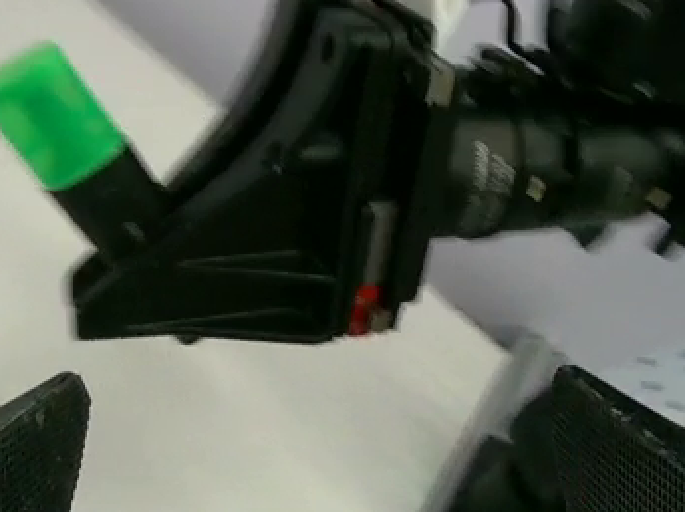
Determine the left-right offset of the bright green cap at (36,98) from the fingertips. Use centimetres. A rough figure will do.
Left: 7 centimetres.
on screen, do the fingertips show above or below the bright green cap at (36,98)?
Below.
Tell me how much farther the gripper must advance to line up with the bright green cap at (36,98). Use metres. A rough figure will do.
0.08 metres.
